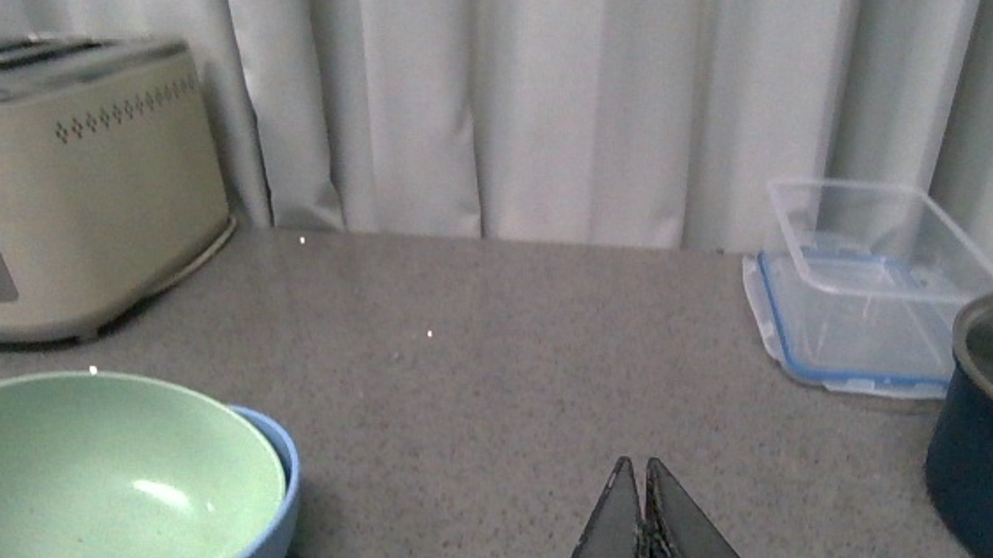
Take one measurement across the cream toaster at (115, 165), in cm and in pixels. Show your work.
Actual span ~ 21.6 cm
Edges: (115, 41), (115, 317)
Apparent span = 317 - 41 = 276 px
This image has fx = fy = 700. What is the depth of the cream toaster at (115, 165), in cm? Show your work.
Depth = focal length * actual span / apparent span = 700 * 21.6 / 276 = 54.8 cm
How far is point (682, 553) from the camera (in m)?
0.079
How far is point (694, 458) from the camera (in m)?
0.411
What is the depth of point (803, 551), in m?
0.349
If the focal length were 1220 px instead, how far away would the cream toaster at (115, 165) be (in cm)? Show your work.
Depth = focal length * actual span / apparent span = 1220 * 21.6 / 276 = 95.5 cm
